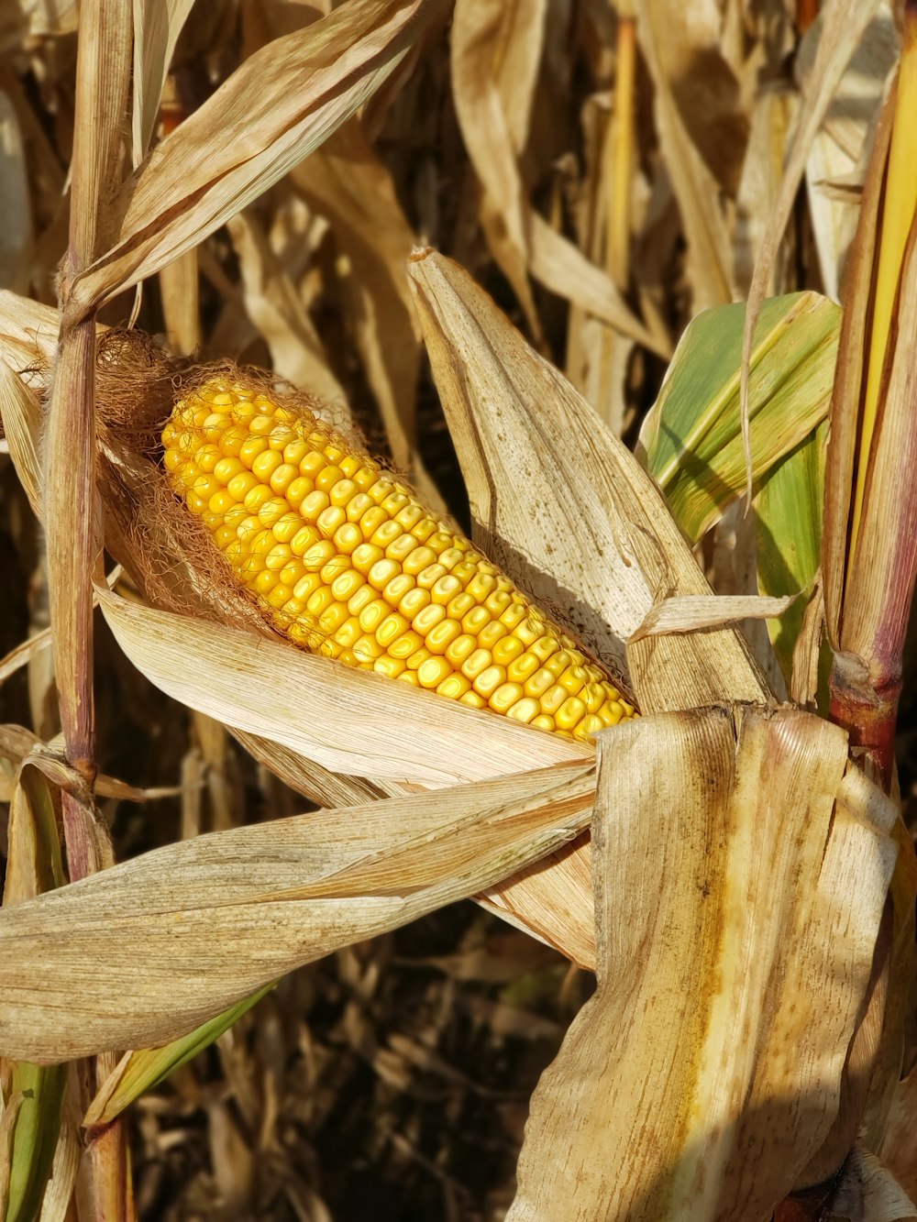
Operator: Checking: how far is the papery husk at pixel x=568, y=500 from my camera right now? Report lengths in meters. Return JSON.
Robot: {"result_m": 0.496}
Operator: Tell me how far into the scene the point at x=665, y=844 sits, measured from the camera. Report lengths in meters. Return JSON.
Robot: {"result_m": 0.420}
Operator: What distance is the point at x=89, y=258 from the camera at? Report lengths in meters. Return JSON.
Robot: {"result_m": 0.433}
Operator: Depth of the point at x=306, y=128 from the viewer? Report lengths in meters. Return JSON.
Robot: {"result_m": 0.448}
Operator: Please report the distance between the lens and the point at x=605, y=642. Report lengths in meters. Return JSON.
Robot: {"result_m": 0.497}
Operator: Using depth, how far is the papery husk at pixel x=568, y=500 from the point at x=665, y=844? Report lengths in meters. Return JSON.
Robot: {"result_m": 0.122}
